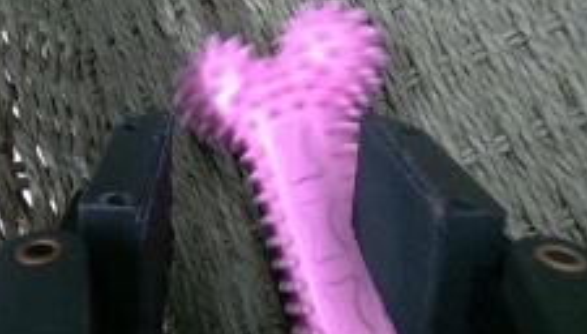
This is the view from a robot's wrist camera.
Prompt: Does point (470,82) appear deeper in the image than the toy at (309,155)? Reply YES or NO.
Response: YES.

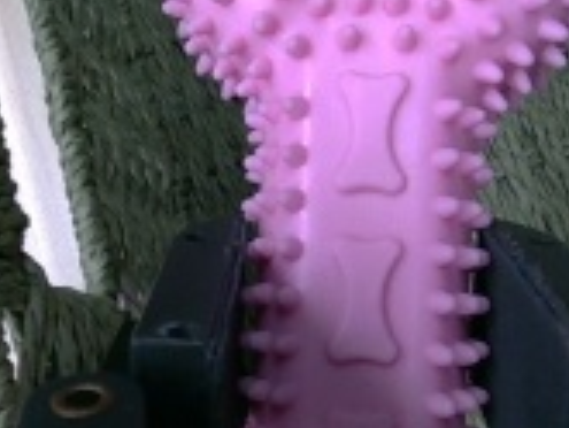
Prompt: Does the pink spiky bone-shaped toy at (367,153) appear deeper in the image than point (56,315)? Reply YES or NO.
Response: NO.

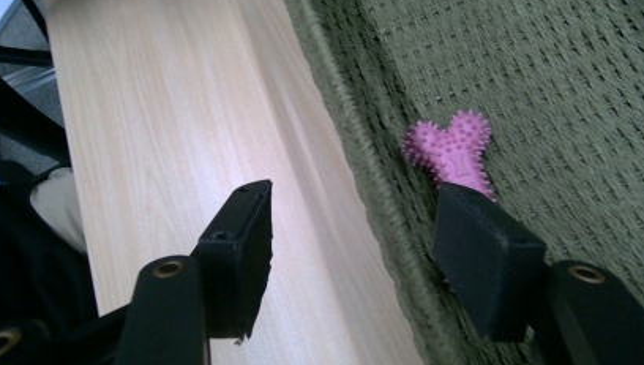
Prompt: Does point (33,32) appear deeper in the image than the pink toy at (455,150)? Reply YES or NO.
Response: YES.

